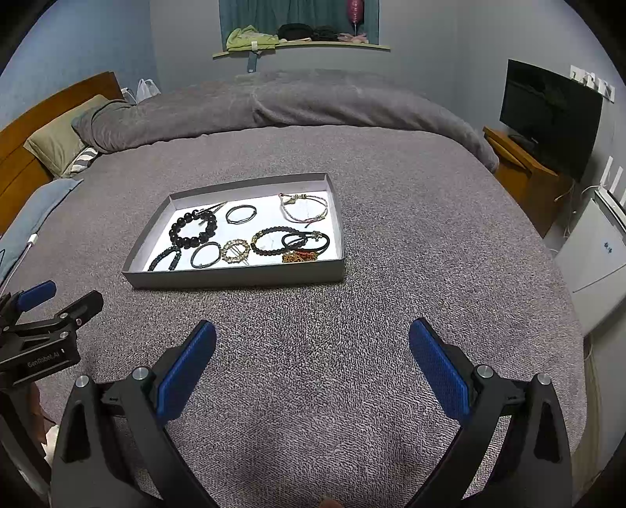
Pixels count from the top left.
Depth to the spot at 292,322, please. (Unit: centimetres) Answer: 23.7 cm
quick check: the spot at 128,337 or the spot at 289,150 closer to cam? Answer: the spot at 128,337
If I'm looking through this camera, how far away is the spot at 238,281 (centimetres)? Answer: 26.2 cm
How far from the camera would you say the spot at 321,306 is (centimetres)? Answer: 24.7 cm
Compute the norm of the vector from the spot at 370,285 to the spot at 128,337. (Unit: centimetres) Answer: 29.8 cm
